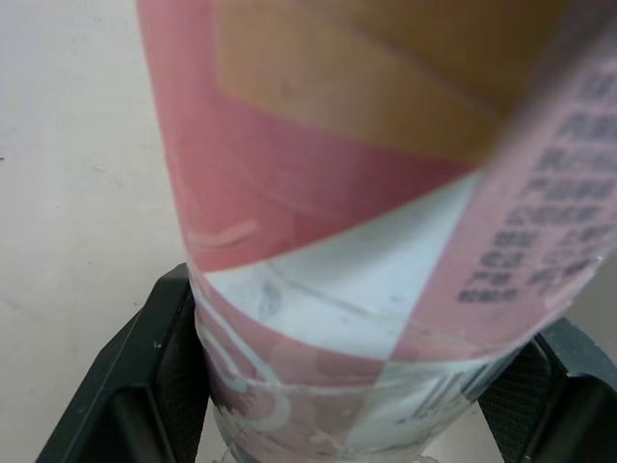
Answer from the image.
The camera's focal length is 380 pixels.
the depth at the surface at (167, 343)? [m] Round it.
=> 0.06
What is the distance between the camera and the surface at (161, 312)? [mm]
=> 65
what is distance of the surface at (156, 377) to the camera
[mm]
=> 57
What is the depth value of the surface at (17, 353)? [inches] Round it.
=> 4
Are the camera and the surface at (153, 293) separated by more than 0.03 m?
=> Yep.
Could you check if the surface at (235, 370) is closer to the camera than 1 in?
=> Nope.
